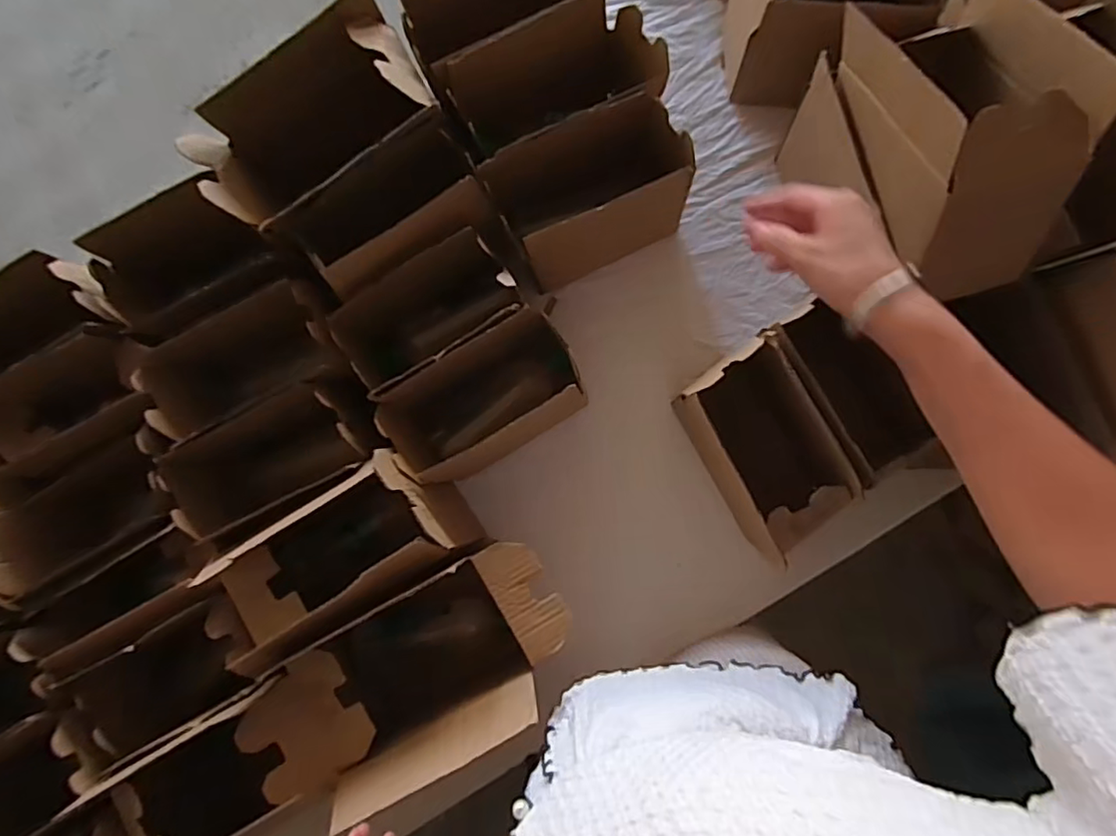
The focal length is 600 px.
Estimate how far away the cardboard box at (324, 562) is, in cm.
66.4
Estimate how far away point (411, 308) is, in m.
0.63
